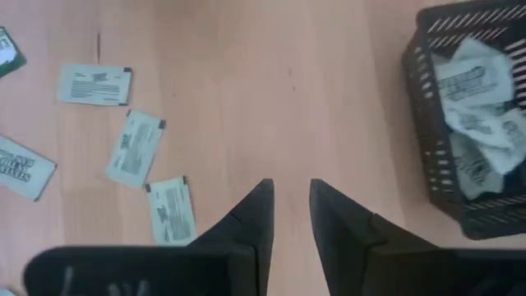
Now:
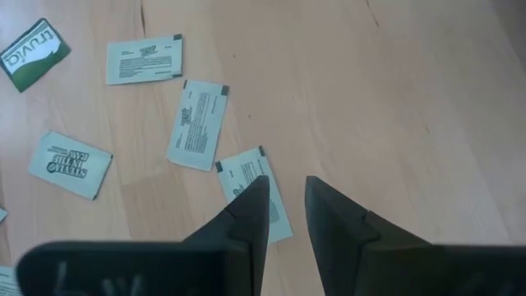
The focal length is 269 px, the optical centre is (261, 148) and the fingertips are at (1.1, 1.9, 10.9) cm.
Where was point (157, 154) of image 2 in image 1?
[97, 169]
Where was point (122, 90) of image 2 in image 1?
[71, 109]
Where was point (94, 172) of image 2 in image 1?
[37, 177]
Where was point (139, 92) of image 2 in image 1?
[87, 113]
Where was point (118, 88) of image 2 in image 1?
[68, 106]
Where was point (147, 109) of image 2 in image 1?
[92, 130]
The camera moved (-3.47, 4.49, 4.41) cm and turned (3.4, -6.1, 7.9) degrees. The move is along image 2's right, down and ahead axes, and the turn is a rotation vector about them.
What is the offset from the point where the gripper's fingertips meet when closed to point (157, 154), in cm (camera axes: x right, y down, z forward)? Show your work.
Match in image 1: (97, 169)
Lens distortion: small
Without the rotation = (97, 169) rotated by (-3.4, 6.1, -7.9) degrees = (138, 203)
Disparity in y = 203 − 154 = 49 px
Pixels from centre = 203 − 148 = 55 px
Depth = (focal length × move down − pixels from centre × move ahead) / disparity = (269 × 4.49 − 55 × 4.41) / 49 = (1207.81 − 242.55) / 49 = 965.26 / 49 = 19.7 cm
Right of the camera = (x − centre x) × depth / focal length = (157 − 261) × 19.7 / 269 = -7.6 cm
Down from the camera = (y − centre y) × depth / focal length = (154 − 148) × 19.7 / 269 = 0.4 cm
Offset = (right, down, depth) − fingertips = (-7.6, 0.4, 19.7) − (1.1, 1.9, 10.9) = (-8.7, -1.5, 8.8) cm
Would closing now pinch that exact spot? no
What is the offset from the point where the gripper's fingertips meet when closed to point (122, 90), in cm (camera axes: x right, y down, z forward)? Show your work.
Match in image 1: (71, 109)
Lens distortion: small
Without the rotation = (71, 109) rotated by (-3.4, 6.1, -7.9) degrees = (109, 150)
Disparity in y = 150 − 90 = 60 px
Pixels from centre = 150 − 148 = 2 px
Depth = (focal length × move down − pixels from centre × move ahead) / disparity = (269 × 4.49 − 2 × 4.41) / 60 = (1207.81 − 8.82) / 60 = 1198.99 / 60 = 20.0 cm
Right of the camera ≈ -10.5 cm
Down from the camera ≈ -4.3 cm
Offset = (right, down, depth) − fingertips = (-10.5, -4.3, 20.0) − (1.1, 1.9, 10.9) = (-11.6, -6.2, 9.1) cm
Would closing now pinch that exact spot? no
